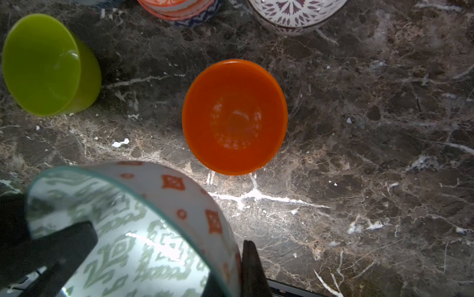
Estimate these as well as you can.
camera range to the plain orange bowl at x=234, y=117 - 21 cm.
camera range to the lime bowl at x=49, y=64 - 24 cm.
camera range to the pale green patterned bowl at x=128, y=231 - 11 cm.
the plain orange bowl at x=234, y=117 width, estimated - 11 cm.
